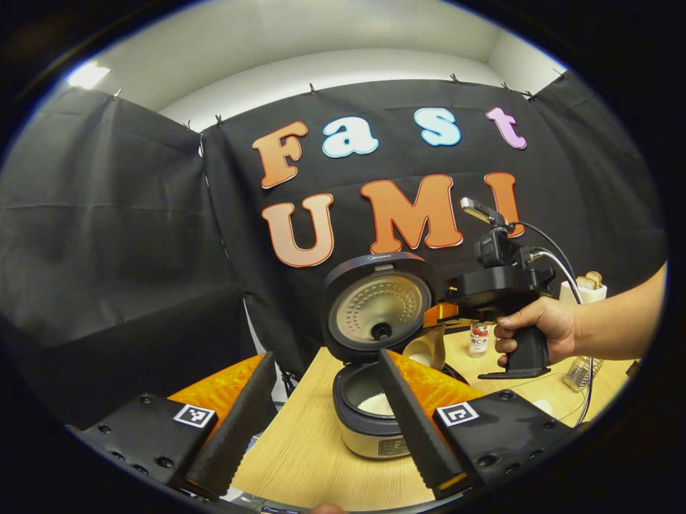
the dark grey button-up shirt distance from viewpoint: no dark grey button-up shirt in this image
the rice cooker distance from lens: 24 cm
